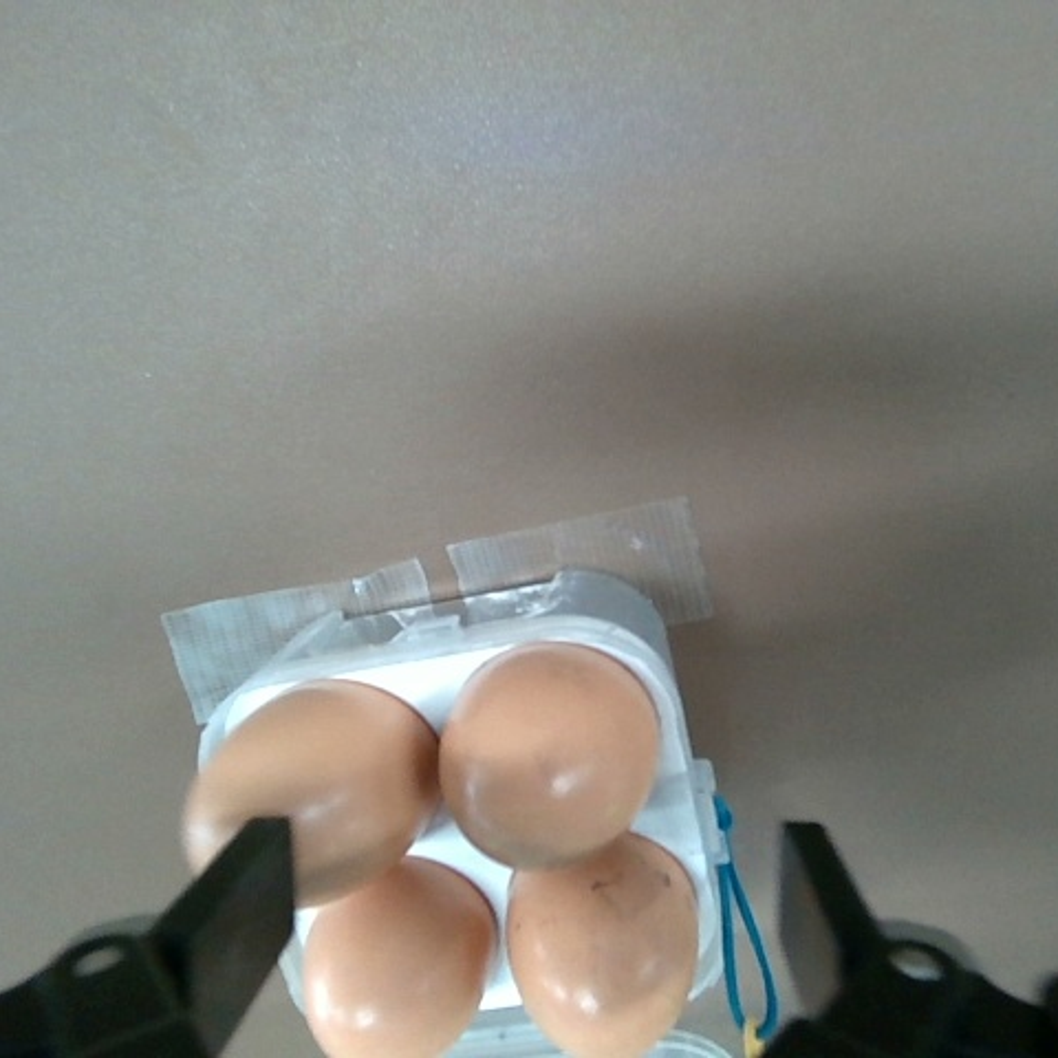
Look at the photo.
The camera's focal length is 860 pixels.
Operator: Not the length, the width: how wide is the orange-brown egg at 547,750?
Robot: 1.5 inches.
Operator: From the camera, how far is the orange-brown egg at 547,750?
Robot: 5.7 inches.
